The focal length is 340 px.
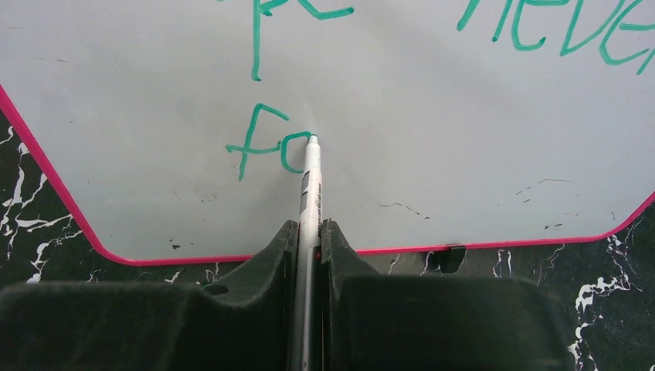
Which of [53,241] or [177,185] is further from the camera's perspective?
[53,241]

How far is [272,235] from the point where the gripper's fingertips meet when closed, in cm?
9.7

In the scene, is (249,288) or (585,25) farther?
(585,25)

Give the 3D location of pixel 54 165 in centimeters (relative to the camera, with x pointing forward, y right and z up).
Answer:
(17.9, -14.8, 1.3)

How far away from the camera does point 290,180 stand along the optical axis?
206 mm

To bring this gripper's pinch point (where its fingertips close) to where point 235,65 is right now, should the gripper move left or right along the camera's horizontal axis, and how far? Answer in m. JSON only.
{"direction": "left", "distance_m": 0.035}

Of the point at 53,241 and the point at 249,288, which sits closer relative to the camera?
the point at 249,288

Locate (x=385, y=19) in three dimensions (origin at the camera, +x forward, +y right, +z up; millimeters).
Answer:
(148, 26, 75)

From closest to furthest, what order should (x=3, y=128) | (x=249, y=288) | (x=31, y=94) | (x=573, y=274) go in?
(x=249, y=288), (x=31, y=94), (x=3, y=128), (x=573, y=274)

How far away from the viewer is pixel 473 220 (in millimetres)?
253

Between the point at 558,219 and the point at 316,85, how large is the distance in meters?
0.226

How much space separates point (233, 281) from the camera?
81 mm

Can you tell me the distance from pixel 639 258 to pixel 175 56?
43.4 cm

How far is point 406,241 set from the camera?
261mm

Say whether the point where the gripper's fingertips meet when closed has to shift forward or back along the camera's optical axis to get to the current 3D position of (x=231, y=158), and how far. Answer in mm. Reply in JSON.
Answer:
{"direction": "forward", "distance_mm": 40}

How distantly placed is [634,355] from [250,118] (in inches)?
15.75

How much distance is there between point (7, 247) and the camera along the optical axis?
25.2 cm

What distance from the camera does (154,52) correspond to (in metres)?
0.146

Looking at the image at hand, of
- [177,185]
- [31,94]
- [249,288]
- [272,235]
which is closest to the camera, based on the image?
[249,288]

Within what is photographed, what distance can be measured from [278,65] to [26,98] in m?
0.118

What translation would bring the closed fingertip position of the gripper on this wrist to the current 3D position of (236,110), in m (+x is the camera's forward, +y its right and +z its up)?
(0.021, -0.039, 0.057)

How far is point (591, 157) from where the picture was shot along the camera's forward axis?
22.1 centimetres

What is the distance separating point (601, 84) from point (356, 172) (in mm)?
144

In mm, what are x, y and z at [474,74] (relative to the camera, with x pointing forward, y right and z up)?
(170, 75, 59)

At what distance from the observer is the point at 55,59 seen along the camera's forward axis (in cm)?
14.4

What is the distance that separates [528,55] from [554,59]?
0.015 meters

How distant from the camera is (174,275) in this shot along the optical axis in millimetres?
266
